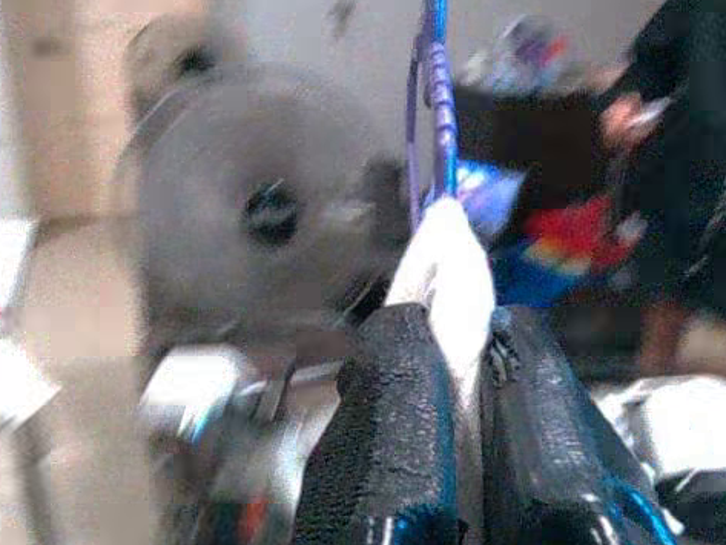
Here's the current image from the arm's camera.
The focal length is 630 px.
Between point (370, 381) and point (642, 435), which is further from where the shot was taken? point (642, 435)
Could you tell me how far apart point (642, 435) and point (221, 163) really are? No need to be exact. 0.83 meters
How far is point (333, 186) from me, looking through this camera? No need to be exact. 1.08 meters
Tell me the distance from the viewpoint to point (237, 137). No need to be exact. 1.01 meters
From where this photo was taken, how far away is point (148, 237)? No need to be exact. 1.01 meters
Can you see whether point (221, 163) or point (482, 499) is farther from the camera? point (221, 163)
